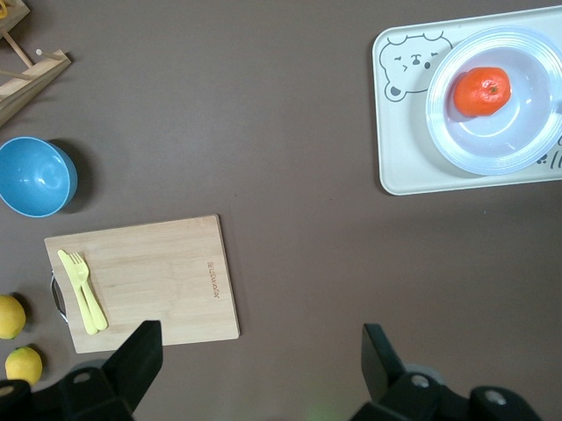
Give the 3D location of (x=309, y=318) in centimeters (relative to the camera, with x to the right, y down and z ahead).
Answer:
(4.8, 19.6, 63.7)

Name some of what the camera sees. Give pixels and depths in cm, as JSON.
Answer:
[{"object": "plate", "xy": [518, 141], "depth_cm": 55.5}]

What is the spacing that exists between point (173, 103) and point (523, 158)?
593 mm

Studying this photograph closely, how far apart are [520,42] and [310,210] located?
42.2 cm

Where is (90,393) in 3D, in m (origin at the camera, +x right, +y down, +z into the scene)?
(-0.056, 0.052, 0.098)

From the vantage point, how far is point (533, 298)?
0.603m

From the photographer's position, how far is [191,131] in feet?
1.921

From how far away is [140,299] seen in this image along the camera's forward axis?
63.5 centimetres

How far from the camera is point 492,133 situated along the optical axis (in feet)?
1.823

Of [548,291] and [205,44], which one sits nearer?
[205,44]

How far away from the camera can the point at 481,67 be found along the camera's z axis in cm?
51.0

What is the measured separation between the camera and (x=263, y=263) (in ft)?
2.041

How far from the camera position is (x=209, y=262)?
61.3 centimetres

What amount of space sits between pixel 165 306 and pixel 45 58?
0.480m

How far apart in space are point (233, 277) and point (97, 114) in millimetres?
375

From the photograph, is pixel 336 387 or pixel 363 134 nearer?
pixel 363 134

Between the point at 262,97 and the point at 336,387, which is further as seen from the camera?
the point at 336,387

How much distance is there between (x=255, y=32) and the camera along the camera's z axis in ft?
1.803
